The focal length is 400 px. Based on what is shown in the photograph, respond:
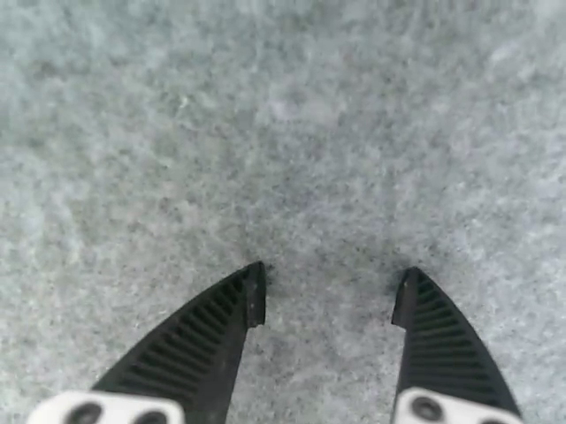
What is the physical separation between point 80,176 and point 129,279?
0.103 feet

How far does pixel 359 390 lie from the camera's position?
0.404ft

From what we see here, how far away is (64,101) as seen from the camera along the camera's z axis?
9.8 cm

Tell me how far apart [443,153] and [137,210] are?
8.1 cm

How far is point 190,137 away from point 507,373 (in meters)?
0.113

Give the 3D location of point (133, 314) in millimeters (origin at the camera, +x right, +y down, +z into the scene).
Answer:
(-42, 31, 116)

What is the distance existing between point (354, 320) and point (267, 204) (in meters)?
0.043

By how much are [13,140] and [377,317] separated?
108 mm

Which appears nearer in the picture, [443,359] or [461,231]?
[443,359]

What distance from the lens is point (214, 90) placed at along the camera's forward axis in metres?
0.097

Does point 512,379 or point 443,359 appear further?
point 512,379

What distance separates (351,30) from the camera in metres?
0.094

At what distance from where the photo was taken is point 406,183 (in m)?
0.104

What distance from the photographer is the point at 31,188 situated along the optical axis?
4.16 inches

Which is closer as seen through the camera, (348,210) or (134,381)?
(134,381)

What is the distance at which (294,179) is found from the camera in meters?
0.104

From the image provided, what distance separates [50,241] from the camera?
0.110 meters

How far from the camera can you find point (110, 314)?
11.6 cm

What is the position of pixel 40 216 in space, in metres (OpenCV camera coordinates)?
(-0.064, 0.003, 0.108)

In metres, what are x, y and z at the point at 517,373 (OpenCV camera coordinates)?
(0.071, 0.050, 0.119)
